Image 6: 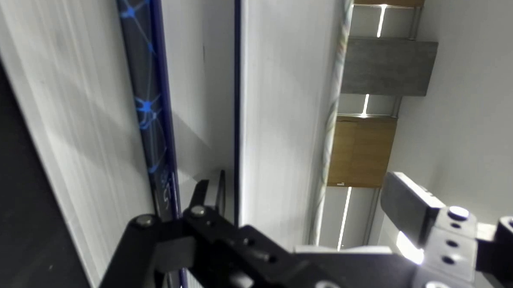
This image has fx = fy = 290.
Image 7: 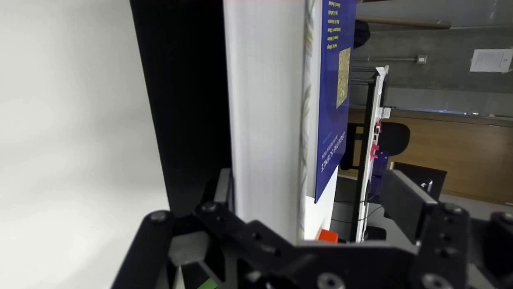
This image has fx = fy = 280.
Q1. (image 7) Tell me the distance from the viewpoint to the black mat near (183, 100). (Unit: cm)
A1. 23.6 cm

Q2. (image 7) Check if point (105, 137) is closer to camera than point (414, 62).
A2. yes

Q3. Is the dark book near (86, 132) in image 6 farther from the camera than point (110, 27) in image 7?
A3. no

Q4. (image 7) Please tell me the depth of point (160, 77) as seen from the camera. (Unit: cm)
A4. 20.9 cm

